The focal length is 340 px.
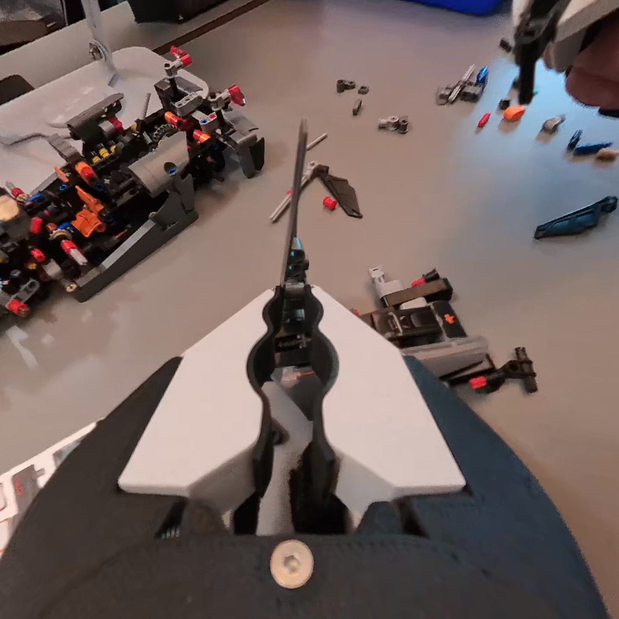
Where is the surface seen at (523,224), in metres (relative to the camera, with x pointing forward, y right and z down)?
(0.239, 0.141, -0.055)

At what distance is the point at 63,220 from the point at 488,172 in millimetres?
310

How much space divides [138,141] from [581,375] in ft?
1.038

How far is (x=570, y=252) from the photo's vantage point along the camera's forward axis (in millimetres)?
225

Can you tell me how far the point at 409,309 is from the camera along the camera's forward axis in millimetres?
178

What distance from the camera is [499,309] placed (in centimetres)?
20.7

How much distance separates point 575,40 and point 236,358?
205 millimetres

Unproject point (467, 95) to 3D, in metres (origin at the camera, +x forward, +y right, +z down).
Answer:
(0.309, 0.133, -0.180)

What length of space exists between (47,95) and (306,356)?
1.370ft

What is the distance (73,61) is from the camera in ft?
1.319

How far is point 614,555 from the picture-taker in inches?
5.68

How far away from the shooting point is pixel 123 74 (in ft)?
1.213

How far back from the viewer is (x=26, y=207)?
0.733ft

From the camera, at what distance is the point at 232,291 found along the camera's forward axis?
0.224 m

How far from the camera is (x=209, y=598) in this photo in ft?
0.142

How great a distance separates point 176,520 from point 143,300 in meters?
0.192

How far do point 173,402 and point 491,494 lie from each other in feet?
0.222

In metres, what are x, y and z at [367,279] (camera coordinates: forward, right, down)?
(0.223, 0.036, -0.018)
